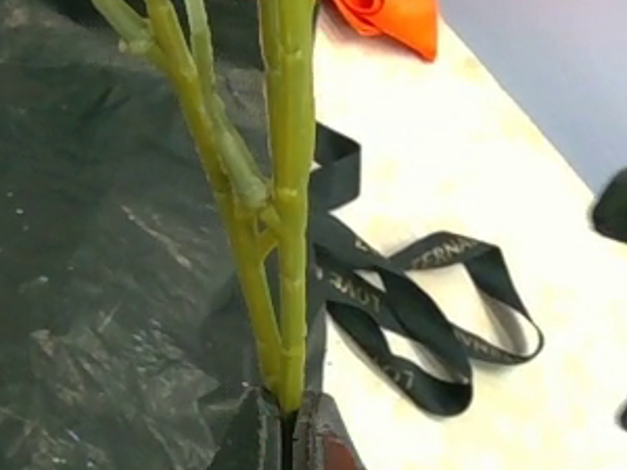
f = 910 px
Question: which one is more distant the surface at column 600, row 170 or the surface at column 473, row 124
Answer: The surface at column 600, row 170

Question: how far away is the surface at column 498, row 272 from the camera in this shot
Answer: 0.553 m

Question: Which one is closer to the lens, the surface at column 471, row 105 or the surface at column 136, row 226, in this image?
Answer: The surface at column 136, row 226

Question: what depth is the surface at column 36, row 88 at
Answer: 0.426 m

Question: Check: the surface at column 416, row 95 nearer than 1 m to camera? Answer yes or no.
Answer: Yes

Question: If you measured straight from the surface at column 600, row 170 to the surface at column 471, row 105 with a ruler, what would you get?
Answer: 0.157 m

